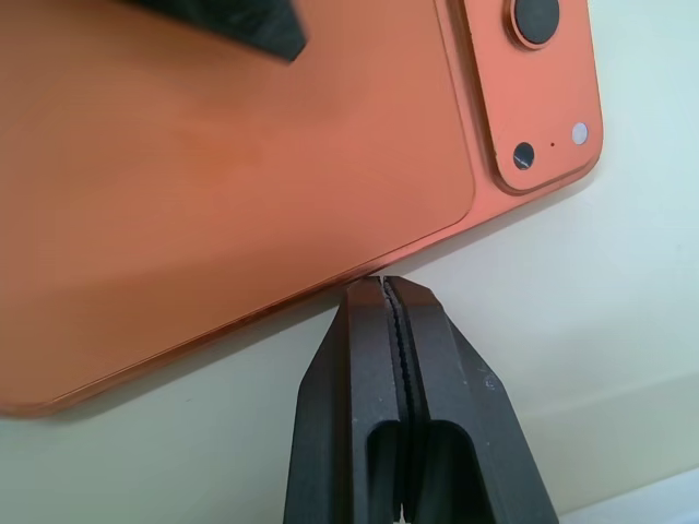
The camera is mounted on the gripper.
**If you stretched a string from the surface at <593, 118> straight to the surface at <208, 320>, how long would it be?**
10.2cm

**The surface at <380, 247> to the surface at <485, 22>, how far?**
5.4cm

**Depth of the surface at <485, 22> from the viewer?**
9.3cm

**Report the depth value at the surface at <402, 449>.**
6.0cm

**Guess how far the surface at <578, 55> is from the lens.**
10.1cm

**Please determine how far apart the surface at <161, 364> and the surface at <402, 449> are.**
5.4cm

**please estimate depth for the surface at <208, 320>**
8.7cm

